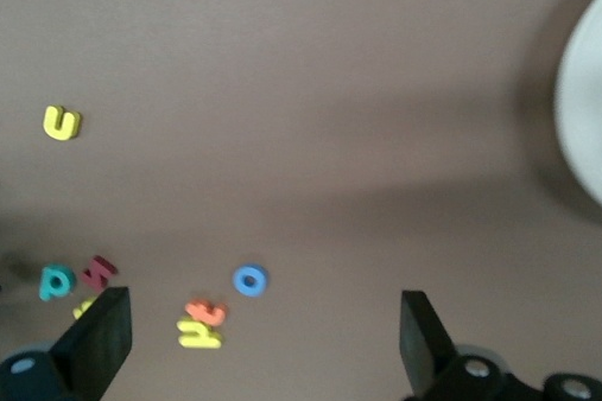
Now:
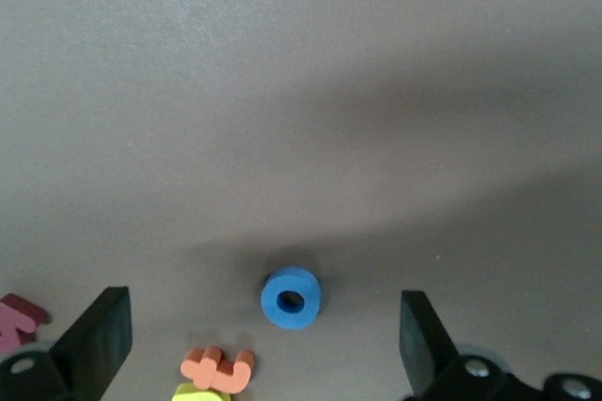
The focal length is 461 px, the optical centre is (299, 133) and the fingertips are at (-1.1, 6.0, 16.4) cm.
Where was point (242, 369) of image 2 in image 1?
[219, 313]
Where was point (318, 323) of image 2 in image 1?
[265, 295]
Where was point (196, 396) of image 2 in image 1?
[191, 323]
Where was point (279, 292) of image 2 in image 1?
[243, 275]
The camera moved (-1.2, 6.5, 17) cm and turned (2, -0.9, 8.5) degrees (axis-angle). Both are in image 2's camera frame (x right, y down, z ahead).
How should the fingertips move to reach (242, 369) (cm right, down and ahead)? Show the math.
Match in image 1: (219, 313)
Lens distortion: small
Corrected for the turn = (219, 313) rotated by (-2, 0.9, -8.5) degrees = (254, 341)
Parallax in y = 341 - 369 = -28 px
Pixels from centre = 341 - 133 = 208 px
Depth = (focal length * move down - pixels from centre * move ahead) / parallax = (461 * 6.5 - 208 * 17) / (-28) = (2996.5 - 3536) / (-28) = -539.5 / (-28) = 19.3 cm
Right of the camera = (x - centre x) * depth / focal length = (242 - 299) * 19.3 / 461 = -2.4 cm
Down from the camera = (y - centre y) * depth / focal length = (369 - 133) * 19.3 / 461 = 9.9 cm
Offset = (right, down, depth) - fingertips = (-2.4, 9.9, 19.3) - (-1.1, 6.0, 16.4) = (-1.3, 3.9, 2.9) cm
Is that point where the fingertips would close? no
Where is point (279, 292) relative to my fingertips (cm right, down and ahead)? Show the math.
Match in image 1: (243, 275)
Lens distortion: small
Corrected for the turn = (243, 275) rotated by (-2, 0.9, -8.5) degrees = (273, 299)
Parallax in y = 299 - 292 = 7 px, too small to triangulate
Depth by eye ~ 18.7 cm
Right of the camera = (x - centre x) * depth / focal length = (279 - 299) * 18.7 / 461 = -0.8 cm
Down from the camera = (y - centre y) * depth / focal length = (292 - 133) * 18.7 / 461 = 6.4 cm
Offset = (right, down, depth) - fingertips = (-0.8, 6.4, 18.7) - (-1.1, 6.0, 16.4) = (0.3, 0.4, 2.3) cm
Is that point where the fingertips would close? no
